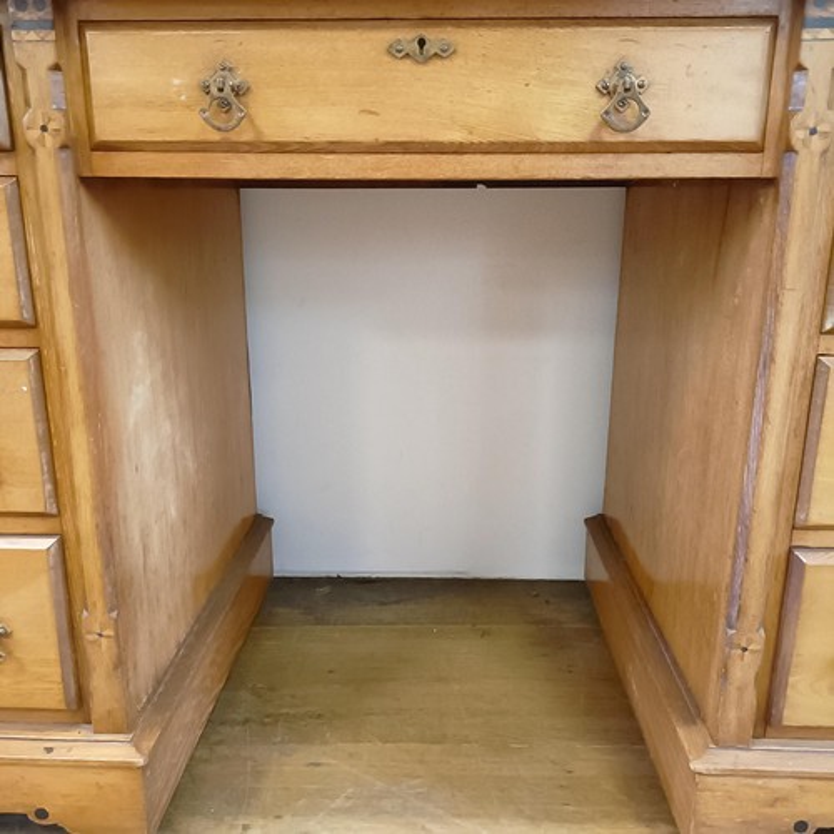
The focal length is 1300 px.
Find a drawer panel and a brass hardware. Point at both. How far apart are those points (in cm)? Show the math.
Drawer panel: at (427, 95), depth ≈ 111.5 cm
Brass hardware: at (624, 99), depth ≈ 110.6 cm
Difference across the image ≈ 16.7 cm
Depth difference = 111.5 − 110.6 = 0.9 cm
Distance = √(difference across the image² + depth difference²) = √(16.7² + 0.9²) = 16.7 cm
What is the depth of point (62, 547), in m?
1.240
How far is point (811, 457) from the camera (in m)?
1.186
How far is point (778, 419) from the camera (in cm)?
117.1
